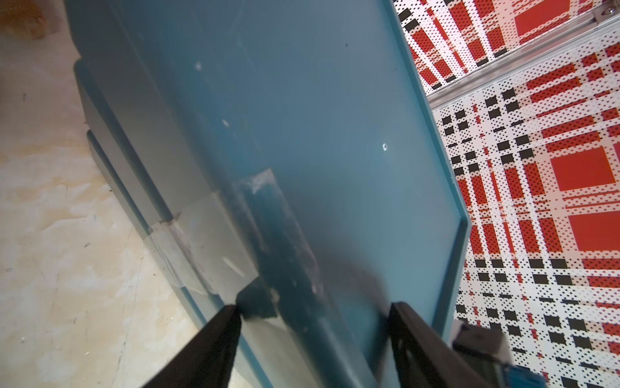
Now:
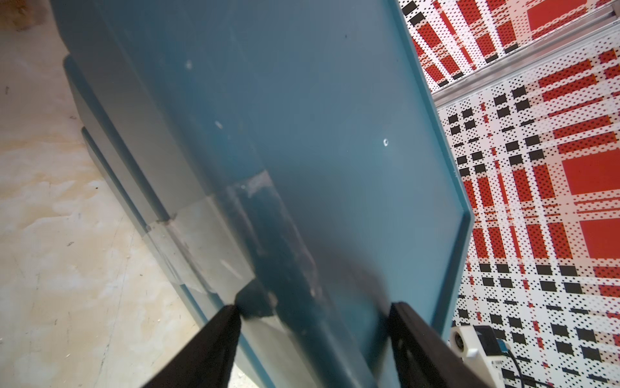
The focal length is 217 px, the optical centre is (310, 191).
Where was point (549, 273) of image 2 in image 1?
[541, 266]
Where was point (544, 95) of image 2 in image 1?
[532, 96]
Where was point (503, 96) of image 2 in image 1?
[493, 98]
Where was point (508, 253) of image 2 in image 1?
[502, 248]
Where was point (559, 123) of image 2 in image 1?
[547, 124]
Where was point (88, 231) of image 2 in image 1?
[104, 232]
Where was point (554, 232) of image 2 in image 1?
[545, 227]
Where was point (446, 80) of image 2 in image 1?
[439, 83]
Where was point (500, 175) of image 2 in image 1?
[492, 173]
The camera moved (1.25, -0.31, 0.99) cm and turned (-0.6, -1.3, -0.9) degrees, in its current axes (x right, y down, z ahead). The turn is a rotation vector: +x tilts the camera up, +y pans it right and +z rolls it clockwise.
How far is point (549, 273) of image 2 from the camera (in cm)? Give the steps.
Same point in image 1: (541, 266)
Lens distortion: small
Without the rotation = (541, 266) rotated by (0.6, 1.3, 0.9) degrees = (550, 269)
Disparity in y = 269 - 273 = -4 px, too small to triangulate
Estimated depth: about 46.9 cm
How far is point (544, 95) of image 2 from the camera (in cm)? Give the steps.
Same point in image 1: (532, 96)
Lens distortion: small
Without the rotation = (532, 96) rotated by (0.6, 1.3, 0.9) degrees = (545, 95)
Disparity in x = 545 - 544 = 1 px, too small to triangulate
Estimated depth: about 48.1 cm
